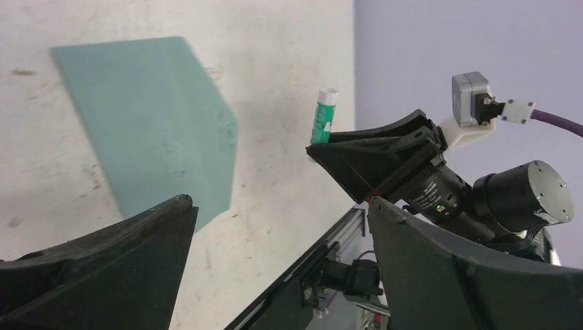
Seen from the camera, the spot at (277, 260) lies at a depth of 53.5 centimetres.
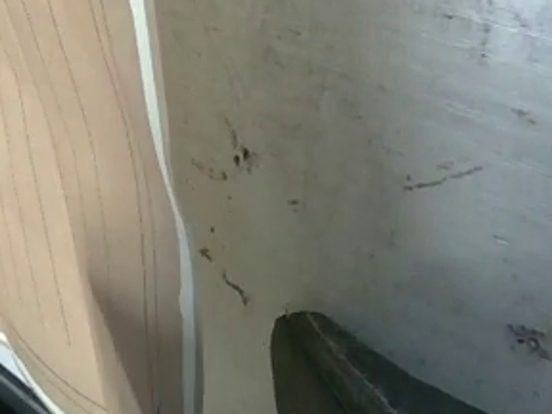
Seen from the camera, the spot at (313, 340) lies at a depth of 12.4 centimetres.
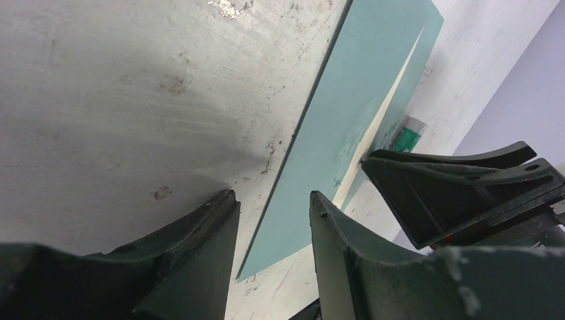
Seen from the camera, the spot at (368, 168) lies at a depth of 24.7 centimetres.
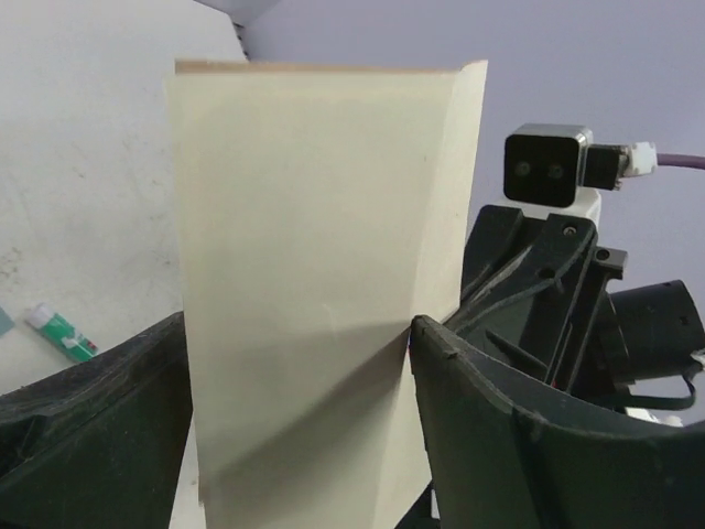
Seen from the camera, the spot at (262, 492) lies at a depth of 13.2 centimetres.
